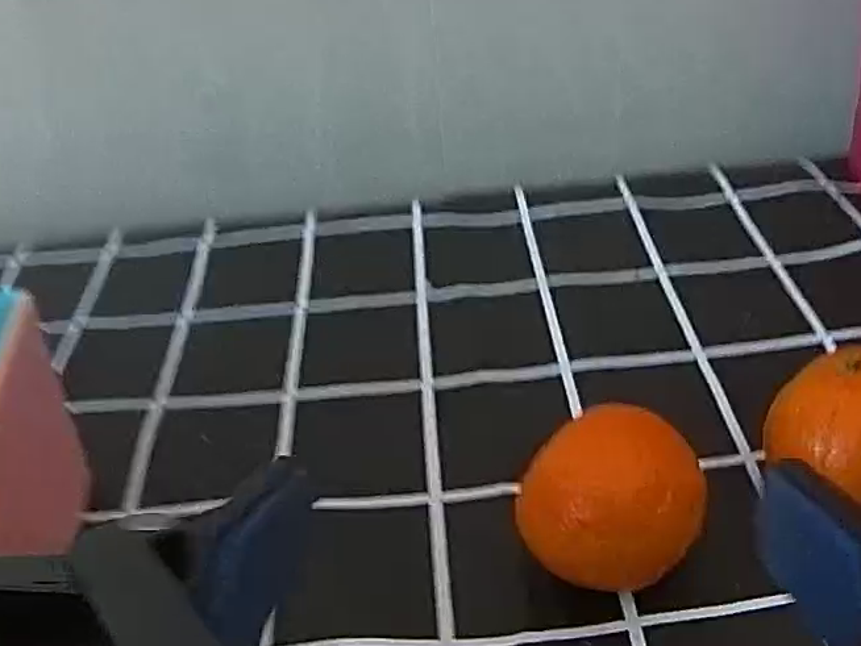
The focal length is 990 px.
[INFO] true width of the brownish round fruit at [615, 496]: 4 centimetres
